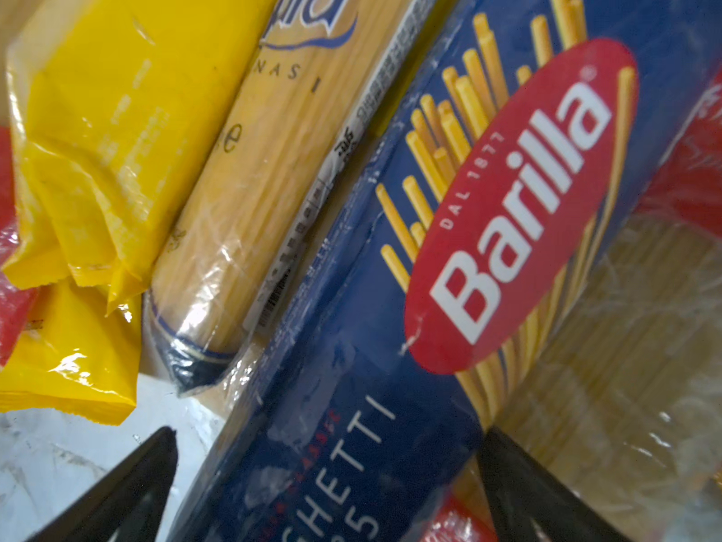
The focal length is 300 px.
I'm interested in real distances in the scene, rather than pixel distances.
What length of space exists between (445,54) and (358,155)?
40mm

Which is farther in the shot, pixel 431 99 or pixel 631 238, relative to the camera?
pixel 631 238

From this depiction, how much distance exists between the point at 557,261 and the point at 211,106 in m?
0.12

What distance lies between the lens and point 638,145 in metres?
0.08

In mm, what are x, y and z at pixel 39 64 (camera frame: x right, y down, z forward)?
(-95, -57, 79)

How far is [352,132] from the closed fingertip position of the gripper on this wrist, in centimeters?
9.1

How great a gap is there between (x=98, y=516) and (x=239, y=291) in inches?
2.22

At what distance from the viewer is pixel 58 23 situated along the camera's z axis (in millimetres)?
82

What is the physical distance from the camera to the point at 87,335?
0.409 feet

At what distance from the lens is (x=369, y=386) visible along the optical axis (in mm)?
72

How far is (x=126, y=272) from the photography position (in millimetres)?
108

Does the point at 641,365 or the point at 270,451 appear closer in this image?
the point at 270,451

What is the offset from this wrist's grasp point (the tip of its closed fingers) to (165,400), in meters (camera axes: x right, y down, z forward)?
(-0.091, 0.013, 0.054)

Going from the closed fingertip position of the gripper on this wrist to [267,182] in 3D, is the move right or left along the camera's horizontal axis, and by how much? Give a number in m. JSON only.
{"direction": "left", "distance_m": 0.017}

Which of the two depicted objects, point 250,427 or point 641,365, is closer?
point 250,427

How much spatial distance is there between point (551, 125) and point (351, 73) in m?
0.05

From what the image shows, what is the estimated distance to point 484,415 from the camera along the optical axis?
0.08 metres

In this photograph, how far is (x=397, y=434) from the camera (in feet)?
0.24

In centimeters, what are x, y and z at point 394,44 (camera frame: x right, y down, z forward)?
(1.0, -6.4, 9.2)

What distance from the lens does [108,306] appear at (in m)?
0.11

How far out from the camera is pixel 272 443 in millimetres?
74

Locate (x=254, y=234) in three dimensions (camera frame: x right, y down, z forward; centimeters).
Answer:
(-3.3, -1.1, 9.1)

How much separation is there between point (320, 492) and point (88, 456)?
0.16 meters

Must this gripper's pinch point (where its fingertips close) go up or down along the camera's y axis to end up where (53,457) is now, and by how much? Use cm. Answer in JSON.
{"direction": "down", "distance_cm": 4.7}

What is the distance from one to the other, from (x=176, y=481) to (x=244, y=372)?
8.5cm
